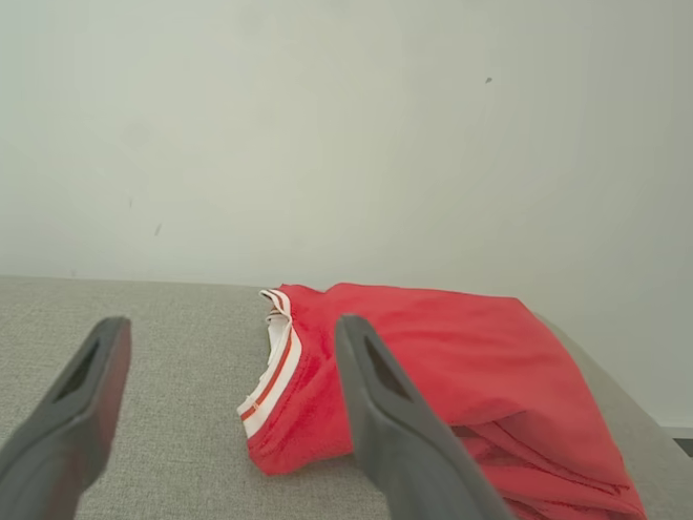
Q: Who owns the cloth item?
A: Can't tell from the photo.
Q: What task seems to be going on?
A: A gripper seems to be handling or about to fold a piece of red clothing on a grey surface.
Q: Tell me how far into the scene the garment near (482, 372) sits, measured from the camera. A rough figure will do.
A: 32 cm
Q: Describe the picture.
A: A red garment with white and red striped trim lies on a grey fabric-like surface against a pale wall, with two grey gripper fingers in the foreground.
